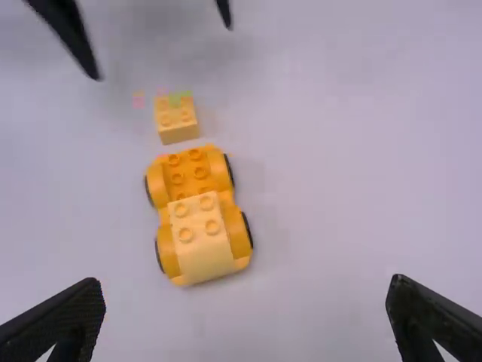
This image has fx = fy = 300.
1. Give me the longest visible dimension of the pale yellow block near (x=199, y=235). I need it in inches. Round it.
2 in
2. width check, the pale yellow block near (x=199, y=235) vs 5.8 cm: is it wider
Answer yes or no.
no
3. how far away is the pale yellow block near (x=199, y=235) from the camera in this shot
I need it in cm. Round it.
17 cm
